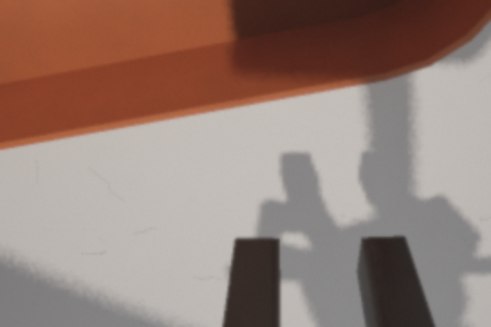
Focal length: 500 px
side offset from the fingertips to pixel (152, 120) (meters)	left by 0.044
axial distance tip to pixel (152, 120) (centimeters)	3.6
